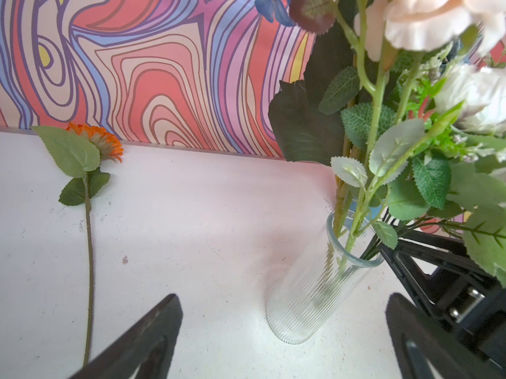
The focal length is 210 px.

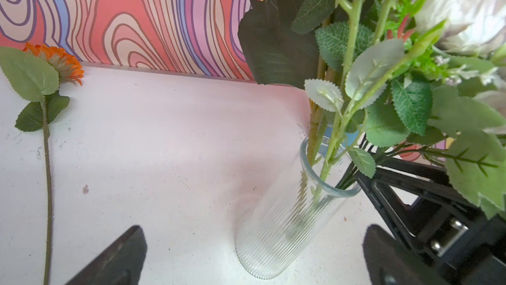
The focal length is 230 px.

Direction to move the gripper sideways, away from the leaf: right.
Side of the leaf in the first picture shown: left.
